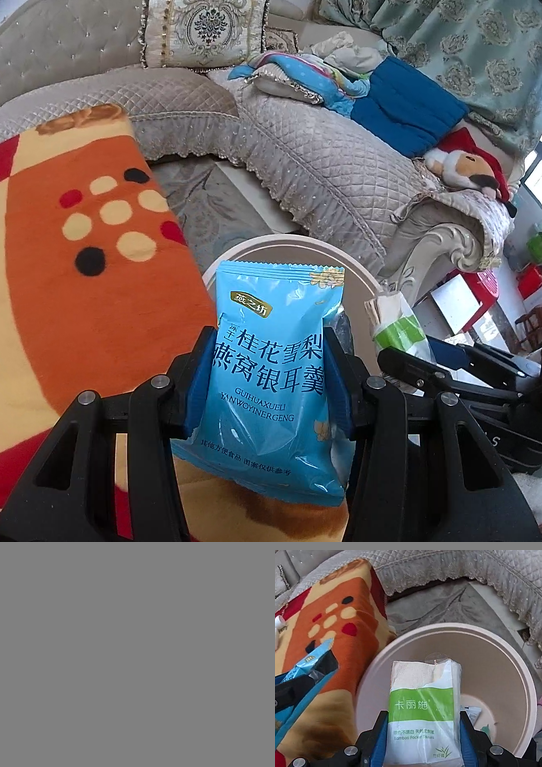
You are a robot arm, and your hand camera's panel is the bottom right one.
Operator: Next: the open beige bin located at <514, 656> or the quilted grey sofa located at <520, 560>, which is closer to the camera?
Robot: open beige bin
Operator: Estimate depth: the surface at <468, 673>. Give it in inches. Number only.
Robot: 14.1
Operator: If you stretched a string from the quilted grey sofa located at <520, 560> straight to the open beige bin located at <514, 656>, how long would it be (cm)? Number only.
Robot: 53.3
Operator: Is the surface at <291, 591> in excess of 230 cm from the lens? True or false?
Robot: false
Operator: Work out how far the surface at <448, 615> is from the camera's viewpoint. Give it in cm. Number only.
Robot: 92.6
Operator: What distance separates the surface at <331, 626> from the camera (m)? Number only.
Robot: 0.291
